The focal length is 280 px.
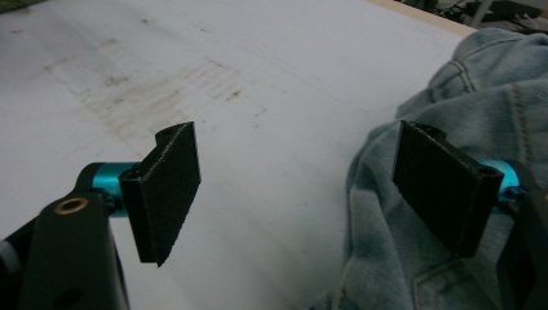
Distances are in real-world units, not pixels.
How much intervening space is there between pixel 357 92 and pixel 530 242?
0.22 meters

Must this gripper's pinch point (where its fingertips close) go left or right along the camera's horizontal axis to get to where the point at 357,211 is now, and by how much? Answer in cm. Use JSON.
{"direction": "right", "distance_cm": 3.0}

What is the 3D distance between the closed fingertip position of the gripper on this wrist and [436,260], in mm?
80

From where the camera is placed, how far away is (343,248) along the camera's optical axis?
0.17 metres

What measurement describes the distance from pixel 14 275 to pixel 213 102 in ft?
0.67

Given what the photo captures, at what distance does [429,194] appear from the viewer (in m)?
0.09

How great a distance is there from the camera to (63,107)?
0.803 ft

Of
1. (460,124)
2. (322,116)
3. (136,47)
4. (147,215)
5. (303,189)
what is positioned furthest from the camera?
(136,47)

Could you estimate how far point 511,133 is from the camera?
0.367ft

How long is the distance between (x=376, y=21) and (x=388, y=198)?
0.986 feet

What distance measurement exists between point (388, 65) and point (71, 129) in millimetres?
304

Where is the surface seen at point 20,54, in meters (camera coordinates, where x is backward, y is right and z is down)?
(-0.291, -0.265, -0.104)

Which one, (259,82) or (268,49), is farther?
(268,49)

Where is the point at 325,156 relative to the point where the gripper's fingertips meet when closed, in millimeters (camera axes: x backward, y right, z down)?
(-107, 31, -5)

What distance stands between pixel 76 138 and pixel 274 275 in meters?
0.19

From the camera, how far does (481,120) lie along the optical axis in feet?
0.38

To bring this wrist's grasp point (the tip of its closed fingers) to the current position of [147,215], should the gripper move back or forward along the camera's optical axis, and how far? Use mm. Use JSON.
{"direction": "back", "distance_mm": 40}

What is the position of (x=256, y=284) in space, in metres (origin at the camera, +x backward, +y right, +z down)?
(-0.161, -0.010, 0.075)

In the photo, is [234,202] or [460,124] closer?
[460,124]

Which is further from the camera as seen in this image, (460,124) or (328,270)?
(328,270)

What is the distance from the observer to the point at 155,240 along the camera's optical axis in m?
0.07

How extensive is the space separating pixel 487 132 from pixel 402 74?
0.19m

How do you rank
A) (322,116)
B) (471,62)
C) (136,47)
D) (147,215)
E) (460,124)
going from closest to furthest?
(147,215)
(460,124)
(471,62)
(322,116)
(136,47)

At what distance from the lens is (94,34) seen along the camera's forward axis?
1.048 feet

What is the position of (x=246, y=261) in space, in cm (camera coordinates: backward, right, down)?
(-16.9, -1.7, 6.4)

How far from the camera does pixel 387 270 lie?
0.11 meters

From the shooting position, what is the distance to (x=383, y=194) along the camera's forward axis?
135 mm
